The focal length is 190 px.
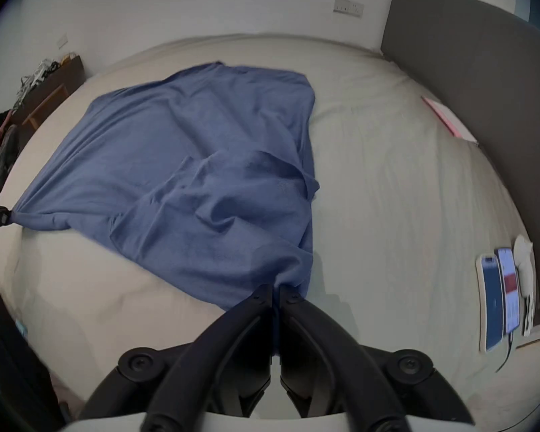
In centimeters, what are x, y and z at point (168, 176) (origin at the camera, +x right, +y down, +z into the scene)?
(-12.6, -4.8, 21.3)

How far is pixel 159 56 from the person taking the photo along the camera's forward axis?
585 millimetres

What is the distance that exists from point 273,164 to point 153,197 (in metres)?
0.141

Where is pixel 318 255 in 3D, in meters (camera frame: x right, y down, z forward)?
(0.046, 0.039, 0.177)

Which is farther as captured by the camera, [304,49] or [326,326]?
[304,49]

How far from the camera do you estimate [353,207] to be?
0.665 ft

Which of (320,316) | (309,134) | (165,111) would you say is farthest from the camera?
(165,111)

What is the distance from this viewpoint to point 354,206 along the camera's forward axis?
0.667 ft

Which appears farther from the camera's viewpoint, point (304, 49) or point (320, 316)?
point (304, 49)

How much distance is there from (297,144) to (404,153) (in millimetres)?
189

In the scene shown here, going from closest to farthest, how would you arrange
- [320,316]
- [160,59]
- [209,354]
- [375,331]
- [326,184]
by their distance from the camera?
1. [209,354]
2. [320,316]
3. [375,331]
4. [326,184]
5. [160,59]

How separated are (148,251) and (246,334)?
0.145 m

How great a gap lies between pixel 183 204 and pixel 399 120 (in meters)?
0.429

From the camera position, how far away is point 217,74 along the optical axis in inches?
14.22

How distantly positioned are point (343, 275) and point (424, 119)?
46.6 centimetres

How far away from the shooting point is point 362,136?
0.268 m

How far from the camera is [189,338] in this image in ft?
0.454

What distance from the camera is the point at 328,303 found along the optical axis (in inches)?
6.10

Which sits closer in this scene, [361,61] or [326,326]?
[326,326]

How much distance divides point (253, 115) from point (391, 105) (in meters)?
0.340

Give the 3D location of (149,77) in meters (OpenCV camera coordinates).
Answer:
(-0.397, -0.440, 0.427)

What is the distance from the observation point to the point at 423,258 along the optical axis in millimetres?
171

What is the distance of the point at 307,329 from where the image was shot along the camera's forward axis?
0.224 feet
